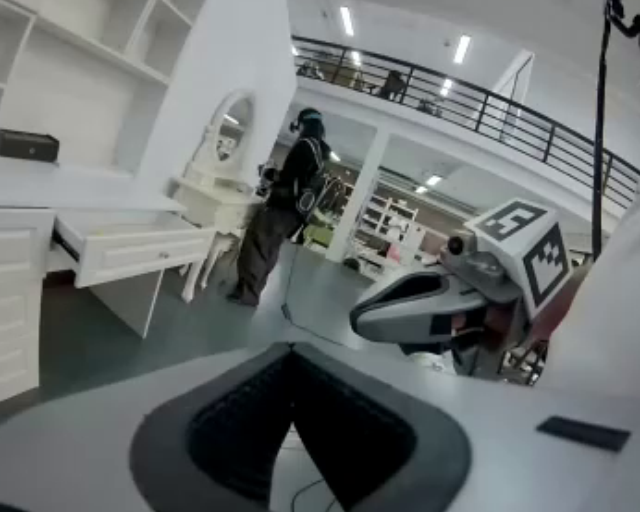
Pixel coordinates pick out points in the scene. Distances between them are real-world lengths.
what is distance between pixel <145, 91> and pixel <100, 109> 23.8 cm
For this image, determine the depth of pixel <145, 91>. 105.5 cm
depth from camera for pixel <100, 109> 95.7 cm
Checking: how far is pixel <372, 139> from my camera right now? 415.0 cm
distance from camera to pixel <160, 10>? 81.5 cm
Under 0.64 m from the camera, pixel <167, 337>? no
